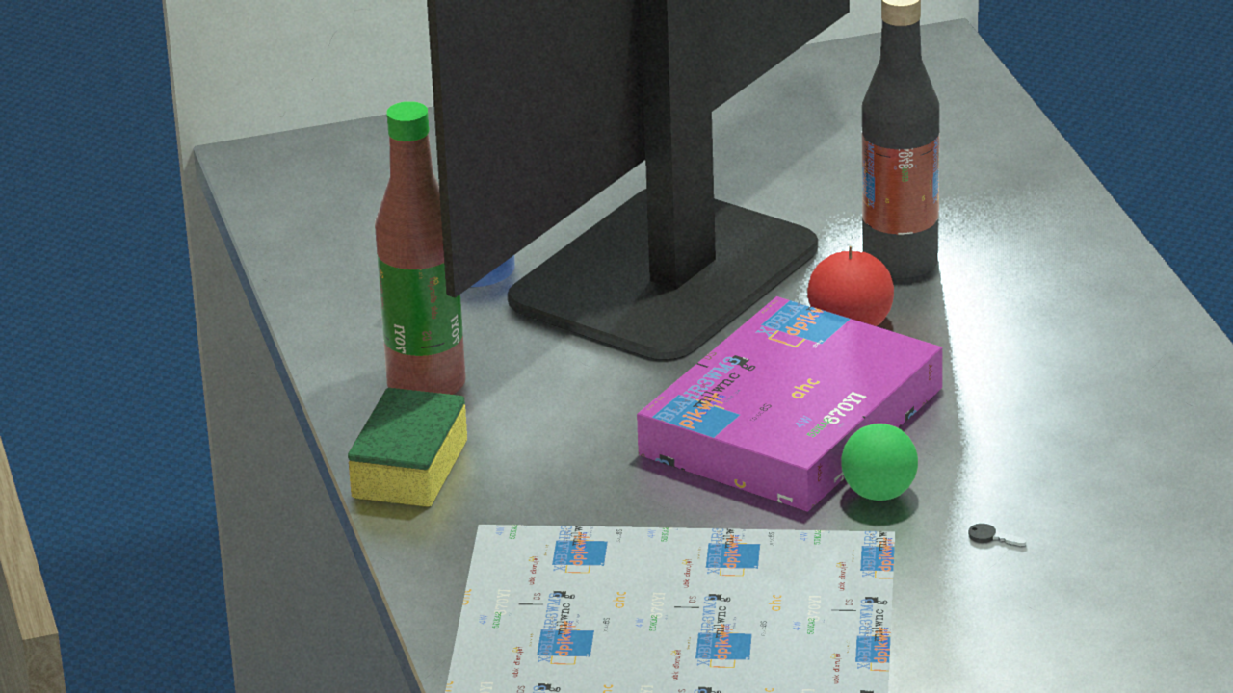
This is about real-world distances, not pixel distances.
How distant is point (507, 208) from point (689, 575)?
319 millimetres

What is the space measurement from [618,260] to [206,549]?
3.705 feet

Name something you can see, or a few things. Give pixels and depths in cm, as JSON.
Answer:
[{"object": "sponge", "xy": [407, 447], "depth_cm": 286.6}]

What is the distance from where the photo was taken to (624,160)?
9.944ft

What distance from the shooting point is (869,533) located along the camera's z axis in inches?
111.02

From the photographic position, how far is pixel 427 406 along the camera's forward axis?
291.2 centimetres

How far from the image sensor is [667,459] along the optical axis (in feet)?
9.520

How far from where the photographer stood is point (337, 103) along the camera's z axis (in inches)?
132.43

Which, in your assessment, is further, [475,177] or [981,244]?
[981,244]

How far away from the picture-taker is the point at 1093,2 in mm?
5141

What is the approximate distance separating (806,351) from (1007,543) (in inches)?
9.70

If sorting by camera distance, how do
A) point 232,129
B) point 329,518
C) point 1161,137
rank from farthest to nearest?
point 1161,137 → point 329,518 → point 232,129

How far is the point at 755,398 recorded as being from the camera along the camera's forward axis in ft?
9.541

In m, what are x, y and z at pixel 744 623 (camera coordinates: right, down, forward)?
(0.088, 0.190, 2.733)

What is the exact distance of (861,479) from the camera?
282.8cm

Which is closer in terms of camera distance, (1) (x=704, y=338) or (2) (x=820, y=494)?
(2) (x=820, y=494)

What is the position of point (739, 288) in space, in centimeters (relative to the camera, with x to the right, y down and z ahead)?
(9.5, -4.5, 309.6)

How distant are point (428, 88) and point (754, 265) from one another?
402 mm
